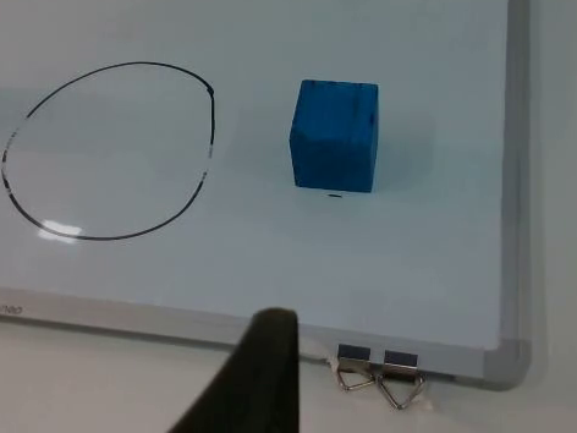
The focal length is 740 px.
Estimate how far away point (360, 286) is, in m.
0.427
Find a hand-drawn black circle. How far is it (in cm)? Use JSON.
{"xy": [4, 163], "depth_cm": 50.6}
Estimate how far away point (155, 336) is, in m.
0.420
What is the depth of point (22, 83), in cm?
55.4
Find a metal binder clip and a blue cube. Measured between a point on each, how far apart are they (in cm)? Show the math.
Metal binder clip: at (400, 366), depth: about 39.3 cm
Blue cube: at (335, 118), depth: about 44.1 cm
Offset in the image plane: about 13.8 cm
Depth offset = 44.1 - 39.3 = 4.8 cm
Straight-line distance = sqrt(offset in the image plane^2 + depth offset^2) = sqrt(13.8^2 + 4.8^2) = 14.6 cm
